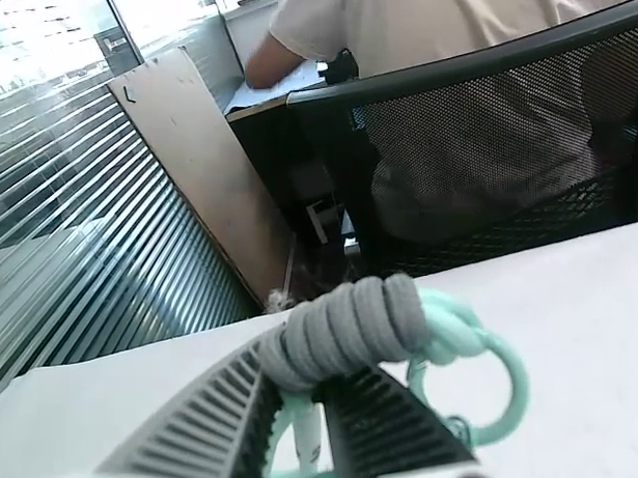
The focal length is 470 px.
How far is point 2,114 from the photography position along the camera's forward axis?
79.2 cm

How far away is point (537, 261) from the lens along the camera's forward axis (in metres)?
0.446

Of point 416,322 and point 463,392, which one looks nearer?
point 416,322

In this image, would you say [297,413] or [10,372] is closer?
[297,413]

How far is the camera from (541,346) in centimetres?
36.9

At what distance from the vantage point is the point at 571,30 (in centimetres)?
56.2

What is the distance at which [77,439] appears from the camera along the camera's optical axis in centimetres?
48.4

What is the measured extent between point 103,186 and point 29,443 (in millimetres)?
590

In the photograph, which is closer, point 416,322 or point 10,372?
point 416,322

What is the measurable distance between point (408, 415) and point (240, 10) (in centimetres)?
220.6

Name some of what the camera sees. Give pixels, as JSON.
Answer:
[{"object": "mesh chair", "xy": [487, 149]}, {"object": "leaning wooden board", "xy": [195, 171]}]

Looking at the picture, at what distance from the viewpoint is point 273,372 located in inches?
4.38

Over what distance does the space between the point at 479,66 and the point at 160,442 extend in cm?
60.1

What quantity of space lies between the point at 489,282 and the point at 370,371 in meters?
0.371

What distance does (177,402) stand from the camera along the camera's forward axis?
0.328 feet

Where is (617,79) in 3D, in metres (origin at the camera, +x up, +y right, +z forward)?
(0.219, 0.409, 0.642)

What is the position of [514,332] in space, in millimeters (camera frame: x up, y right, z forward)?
(-78, 162, 389)

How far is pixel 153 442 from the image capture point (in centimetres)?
8.9
